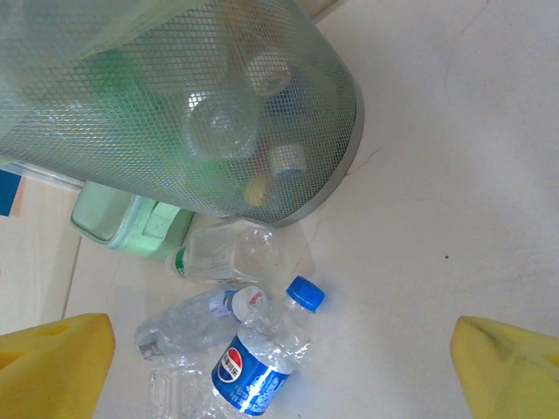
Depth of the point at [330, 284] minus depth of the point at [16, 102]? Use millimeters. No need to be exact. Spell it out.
one hundred forty-two millimetres

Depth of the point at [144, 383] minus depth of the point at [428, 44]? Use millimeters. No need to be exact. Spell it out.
one hundred twenty-seven millimetres

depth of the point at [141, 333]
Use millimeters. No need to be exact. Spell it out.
three hundred ninety-one millimetres

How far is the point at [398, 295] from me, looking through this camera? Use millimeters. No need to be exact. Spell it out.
two hundred sixty-four millimetres

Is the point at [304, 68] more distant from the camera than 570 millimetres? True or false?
false

